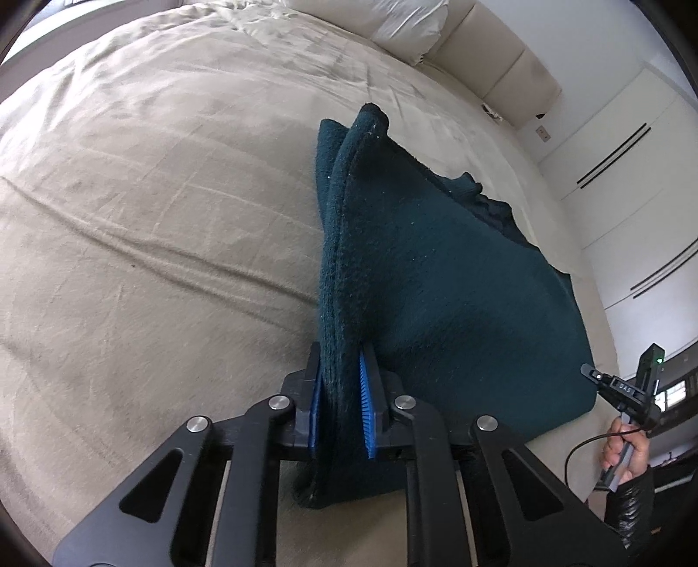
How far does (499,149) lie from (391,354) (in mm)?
844

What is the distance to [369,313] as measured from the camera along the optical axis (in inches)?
5.40

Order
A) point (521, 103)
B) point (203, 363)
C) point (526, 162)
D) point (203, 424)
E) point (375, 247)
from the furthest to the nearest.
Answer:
point (521, 103) → point (526, 162) → point (375, 247) → point (203, 363) → point (203, 424)

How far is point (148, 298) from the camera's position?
10.2 cm

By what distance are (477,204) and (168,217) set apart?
0.335 metres

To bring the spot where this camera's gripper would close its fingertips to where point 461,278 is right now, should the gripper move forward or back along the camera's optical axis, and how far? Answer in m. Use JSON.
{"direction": "forward", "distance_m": 0.063}

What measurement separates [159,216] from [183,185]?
0.026 meters

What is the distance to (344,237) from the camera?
0.145m

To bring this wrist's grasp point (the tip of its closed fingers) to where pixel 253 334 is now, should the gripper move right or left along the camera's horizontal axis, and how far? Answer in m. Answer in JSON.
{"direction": "left", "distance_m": 0.041}

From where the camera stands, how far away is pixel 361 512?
0.104 meters

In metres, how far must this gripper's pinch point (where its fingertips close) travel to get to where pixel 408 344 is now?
0.042

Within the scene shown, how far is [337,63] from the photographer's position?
360 millimetres

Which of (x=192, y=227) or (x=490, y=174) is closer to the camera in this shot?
(x=192, y=227)

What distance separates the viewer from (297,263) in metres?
0.148

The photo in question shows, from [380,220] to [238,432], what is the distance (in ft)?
0.470

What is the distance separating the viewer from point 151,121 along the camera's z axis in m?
0.135

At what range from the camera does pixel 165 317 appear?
10.3 cm

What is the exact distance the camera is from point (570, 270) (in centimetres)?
54.3

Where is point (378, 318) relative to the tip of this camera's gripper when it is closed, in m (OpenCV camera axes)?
(0.020, -0.017, 0.010)

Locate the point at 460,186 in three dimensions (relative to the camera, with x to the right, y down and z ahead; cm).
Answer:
(14.8, -12.0, 29.4)

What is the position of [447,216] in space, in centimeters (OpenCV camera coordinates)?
(9.3, -5.9, 21.8)

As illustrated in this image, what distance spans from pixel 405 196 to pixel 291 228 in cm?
9.5

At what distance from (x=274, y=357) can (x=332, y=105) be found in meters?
0.280

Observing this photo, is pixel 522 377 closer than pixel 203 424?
No

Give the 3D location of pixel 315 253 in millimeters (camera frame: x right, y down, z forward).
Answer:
(-14, -18, 157)

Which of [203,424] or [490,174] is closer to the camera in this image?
[203,424]

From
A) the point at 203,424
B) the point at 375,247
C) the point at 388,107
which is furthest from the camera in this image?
the point at 388,107
